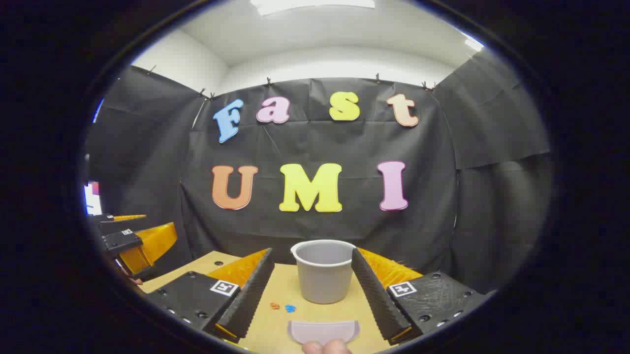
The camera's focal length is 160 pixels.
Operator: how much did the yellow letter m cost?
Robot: i can't tell its price from the photo.
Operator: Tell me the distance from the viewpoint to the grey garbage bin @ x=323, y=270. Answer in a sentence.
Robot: The z-distance from the camera to the grey garbage bin @ x=323, y=270 is 39.2 centimetres.
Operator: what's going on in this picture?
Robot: a fisheye view shows a gripper's two jaws around a grey bucket on a table, with colourful letters spelling "fast umi" on a black cloth behind.
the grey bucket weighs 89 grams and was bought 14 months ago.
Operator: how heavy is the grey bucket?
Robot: 89 grams
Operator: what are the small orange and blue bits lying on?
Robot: on the table
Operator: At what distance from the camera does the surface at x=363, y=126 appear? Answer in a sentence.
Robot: The distance from the camera to the surface at x=363, y=126 is 86.5 centimetres.
